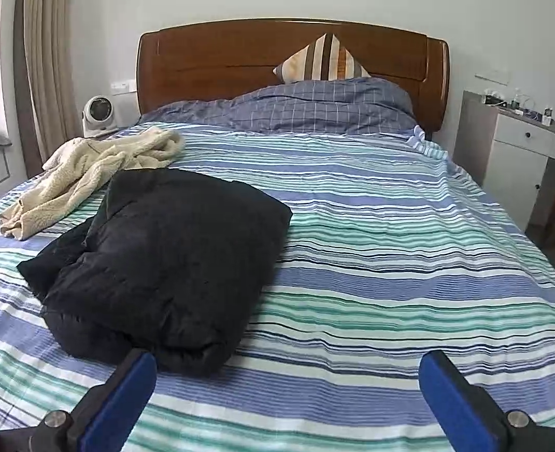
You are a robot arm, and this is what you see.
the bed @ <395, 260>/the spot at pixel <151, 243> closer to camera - The spot at pixel <151, 243>
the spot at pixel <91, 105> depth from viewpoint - 1.76 m
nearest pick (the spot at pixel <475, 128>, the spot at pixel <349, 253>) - The spot at pixel <349, 253>
